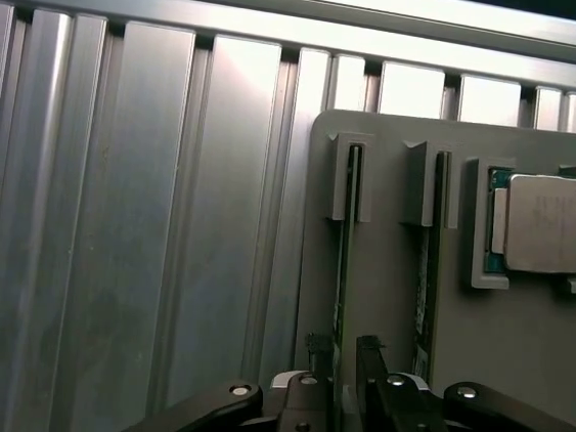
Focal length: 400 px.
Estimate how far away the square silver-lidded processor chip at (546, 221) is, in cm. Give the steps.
Actual span ≈ 4.2 cm
Edges: (544, 273), (549, 177)
Apparent span = √((549 - 544)² + (273 - 177)²) = 96 px
Depth = focal length · actual span / apparent span = 400 · 4.2 / 96 = 17.5 cm
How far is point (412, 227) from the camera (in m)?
0.184
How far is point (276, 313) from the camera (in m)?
0.183
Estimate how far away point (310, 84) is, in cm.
18.9
